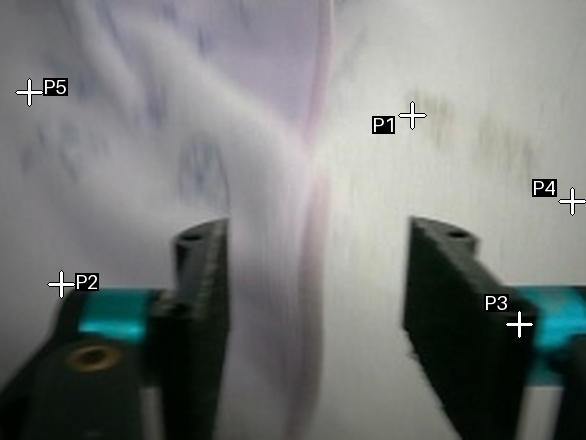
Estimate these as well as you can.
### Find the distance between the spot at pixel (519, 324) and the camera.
2.8 inches

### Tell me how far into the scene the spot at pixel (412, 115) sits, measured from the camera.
7.6 inches

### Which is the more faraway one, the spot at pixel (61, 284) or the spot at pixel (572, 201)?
The spot at pixel (572, 201)

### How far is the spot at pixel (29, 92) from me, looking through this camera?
7.1 inches

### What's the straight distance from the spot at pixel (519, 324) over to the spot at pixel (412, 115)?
5.2 inches

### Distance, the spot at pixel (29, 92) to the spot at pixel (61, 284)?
2.8 inches

